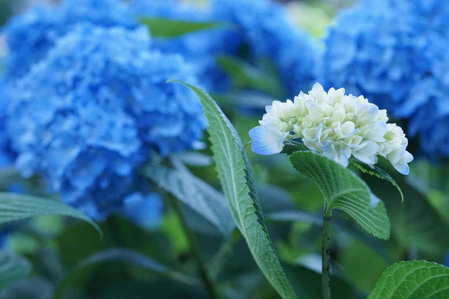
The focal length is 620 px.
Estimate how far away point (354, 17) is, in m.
0.684
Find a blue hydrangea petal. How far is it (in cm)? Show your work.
Pixel: (266, 139)
Opposite edges: (249, 136), (283, 141)
Apparent size = sqrt((283 - 249)^2 + (141 - 136)^2) = 34 px
Physical size ≈ 1.9 cm
Distance = focal length * physical size / apparent size = 620 * 1.9 / 34 = 34.6 cm
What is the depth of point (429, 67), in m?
0.604
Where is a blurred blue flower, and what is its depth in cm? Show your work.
Pixel: (103, 116)
Opposite edges: (23, 175), (174, 54)
Apparent size = sqrt((174 - 23)^2 + (175 - 54)^2) = 193 px
Physical size ≈ 17.9 cm
Distance = focal length * physical size / apparent size = 620 * 17.9 / 193 = 57.5 cm
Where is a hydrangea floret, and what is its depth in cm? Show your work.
Pixel: (333, 129)
Opposite edges: (263, 118), (406, 140)
Apparent size = sqrt((406 - 263)^2 + (140 - 118)^2) = 145 px
Physical size ≈ 8.1 cm
Distance = focal length * physical size / apparent size = 620 * 8.1 / 145 = 34.6 cm
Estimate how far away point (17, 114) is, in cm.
63.0
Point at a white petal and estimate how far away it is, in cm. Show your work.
Pixel: (366, 152)
Opposite edges: (355, 158), (378, 145)
Apparent size = sqrt((378 - 355)^2 + (158 - 145)^2) = 26 px
Physical size ≈ 1.4 cm
Distance = focal length * physical size / apparent size = 620 * 1.4 / 26 = 33.4 cm
